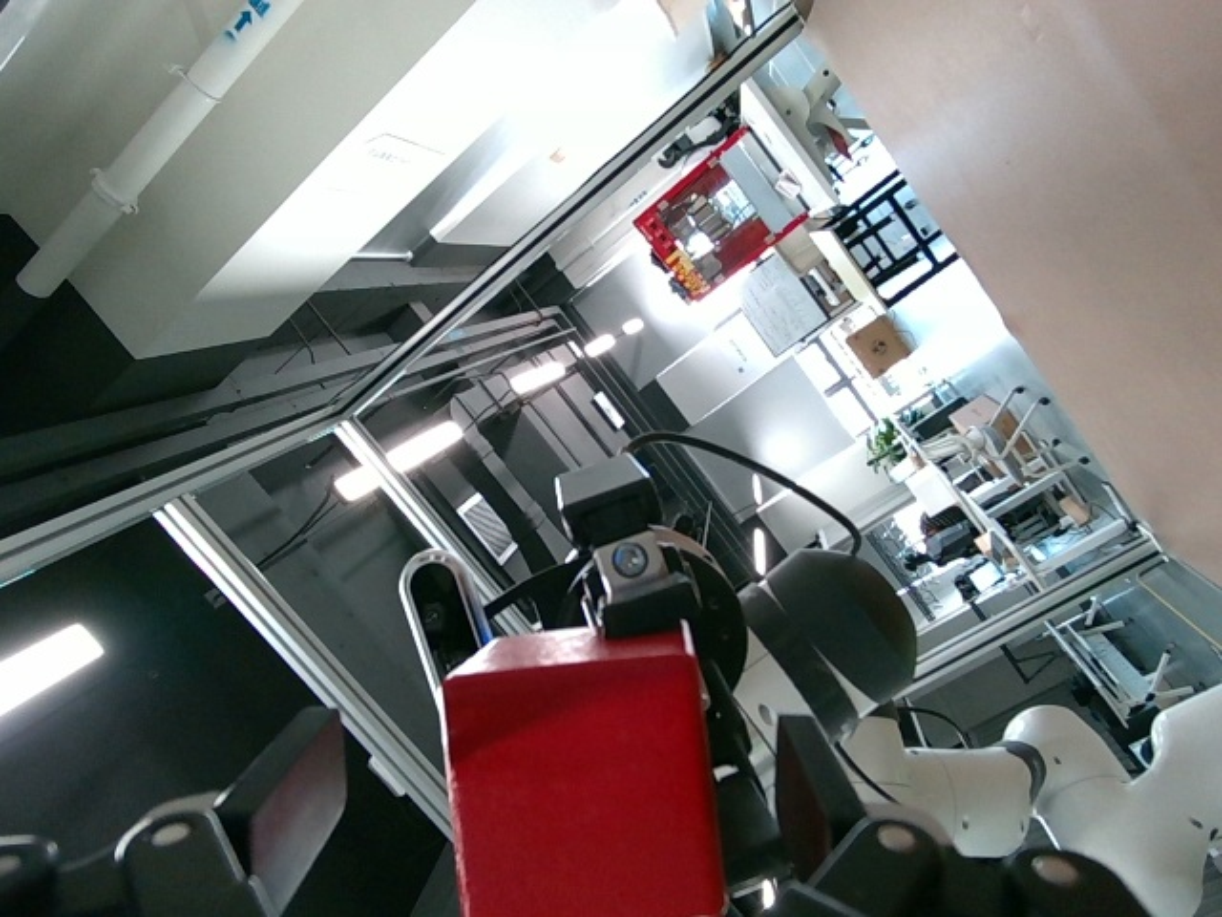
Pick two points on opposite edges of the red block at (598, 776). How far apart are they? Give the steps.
Actual span ≈ 5.9 cm
Opposite edges: (451, 791), (710, 766)
Span in pixels = √((710 - 451)² + (791 - 766)²) = 260 px
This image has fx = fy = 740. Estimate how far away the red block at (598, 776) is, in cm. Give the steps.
Depth = focal length × actual span / span in pixels = 740 × 5.9 / 260 = 16.8 cm
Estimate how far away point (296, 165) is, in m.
2.750
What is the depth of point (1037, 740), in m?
0.809
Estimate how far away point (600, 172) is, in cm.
135.8
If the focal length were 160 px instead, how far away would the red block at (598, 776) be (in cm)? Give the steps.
Depth = focal length × actual span / span in pixels = 160 × 5.9 / 260 = 3.6 cm
